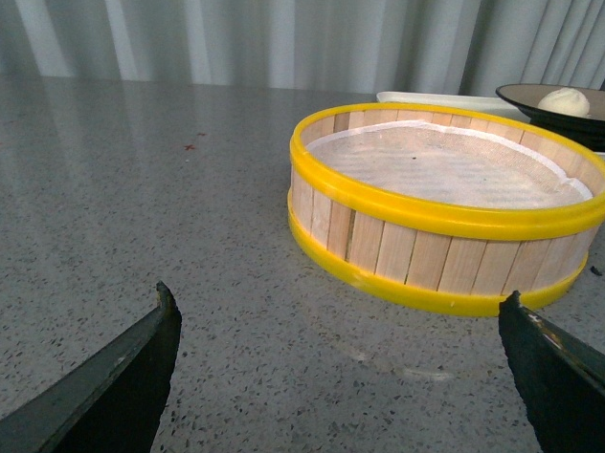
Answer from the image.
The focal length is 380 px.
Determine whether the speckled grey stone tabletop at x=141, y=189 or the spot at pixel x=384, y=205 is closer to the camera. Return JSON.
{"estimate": "spot at pixel x=384, y=205"}
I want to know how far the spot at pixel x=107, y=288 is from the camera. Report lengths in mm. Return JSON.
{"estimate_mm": 223}
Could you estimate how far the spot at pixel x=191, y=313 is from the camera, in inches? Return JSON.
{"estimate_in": 8.2}
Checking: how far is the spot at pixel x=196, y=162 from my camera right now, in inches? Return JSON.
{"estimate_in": 15.6}
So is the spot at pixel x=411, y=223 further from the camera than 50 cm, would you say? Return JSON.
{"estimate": false}
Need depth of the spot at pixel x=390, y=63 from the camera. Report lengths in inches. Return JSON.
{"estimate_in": 27.9}
